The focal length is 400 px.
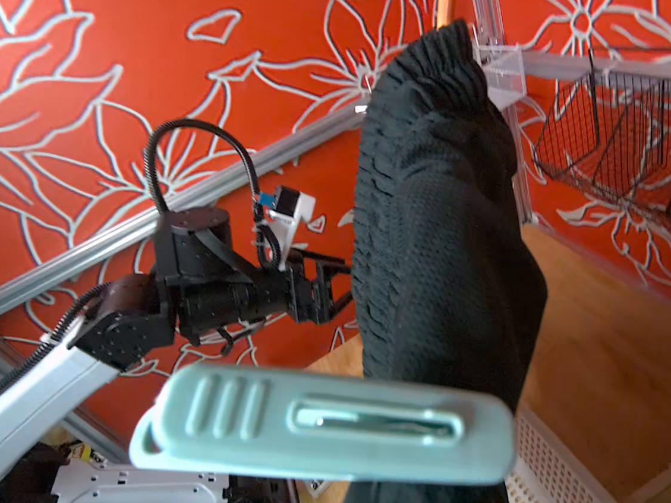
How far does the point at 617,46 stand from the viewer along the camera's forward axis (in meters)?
0.52

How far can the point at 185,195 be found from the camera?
75.3 cm

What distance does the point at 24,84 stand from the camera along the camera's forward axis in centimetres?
64.5

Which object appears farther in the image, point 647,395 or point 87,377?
point 647,395

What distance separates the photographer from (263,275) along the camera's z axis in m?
0.49

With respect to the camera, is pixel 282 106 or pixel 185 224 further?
pixel 282 106

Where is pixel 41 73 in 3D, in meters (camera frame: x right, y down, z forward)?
(-0.402, -0.236, 0.644)

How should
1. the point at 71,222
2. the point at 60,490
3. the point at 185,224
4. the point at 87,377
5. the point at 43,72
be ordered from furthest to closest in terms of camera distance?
the point at 71,222
the point at 43,72
the point at 60,490
the point at 87,377
the point at 185,224

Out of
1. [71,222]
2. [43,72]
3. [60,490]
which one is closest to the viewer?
[60,490]

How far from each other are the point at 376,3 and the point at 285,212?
452mm

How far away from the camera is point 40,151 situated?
0.68 m

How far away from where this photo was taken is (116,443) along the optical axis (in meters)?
0.90

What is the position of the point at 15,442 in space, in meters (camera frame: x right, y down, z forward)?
(-0.315, 0.179, 0.484)

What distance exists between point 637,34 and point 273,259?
57.6 cm

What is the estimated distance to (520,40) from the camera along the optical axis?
2.344ft

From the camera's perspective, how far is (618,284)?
70.4 centimetres

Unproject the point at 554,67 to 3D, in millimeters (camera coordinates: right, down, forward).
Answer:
(394, -311, 646)

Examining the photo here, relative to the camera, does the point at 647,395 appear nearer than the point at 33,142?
Yes

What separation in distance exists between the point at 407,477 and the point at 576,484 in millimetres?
528

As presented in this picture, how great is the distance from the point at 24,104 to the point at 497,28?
79.8 centimetres

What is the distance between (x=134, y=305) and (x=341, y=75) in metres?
0.51

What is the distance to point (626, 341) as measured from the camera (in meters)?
0.62

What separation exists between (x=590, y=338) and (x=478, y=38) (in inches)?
23.57
